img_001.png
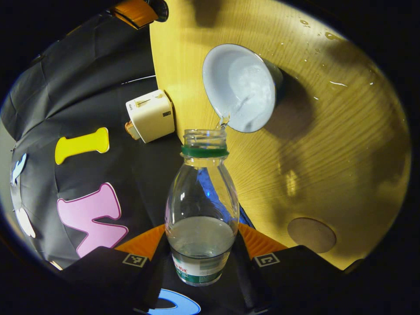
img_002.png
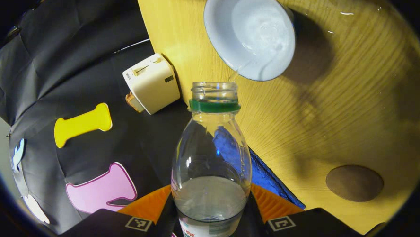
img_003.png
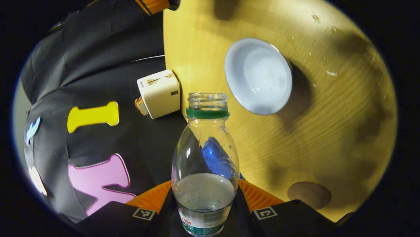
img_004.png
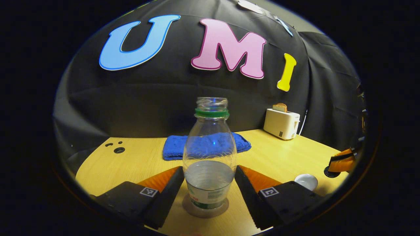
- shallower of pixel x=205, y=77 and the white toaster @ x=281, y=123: pixel x=205, y=77
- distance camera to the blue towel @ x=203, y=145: 10.4 cm
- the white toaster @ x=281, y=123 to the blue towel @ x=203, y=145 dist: 49.2 cm
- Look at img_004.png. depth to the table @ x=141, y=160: 26.7 cm
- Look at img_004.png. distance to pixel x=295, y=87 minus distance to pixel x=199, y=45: 21.3 cm
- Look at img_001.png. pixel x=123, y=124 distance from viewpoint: 53.4 cm
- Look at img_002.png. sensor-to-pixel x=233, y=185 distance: 9.2 cm
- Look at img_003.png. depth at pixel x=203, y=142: 9.0 cm
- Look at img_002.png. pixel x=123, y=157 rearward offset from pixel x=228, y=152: 32.9 cm
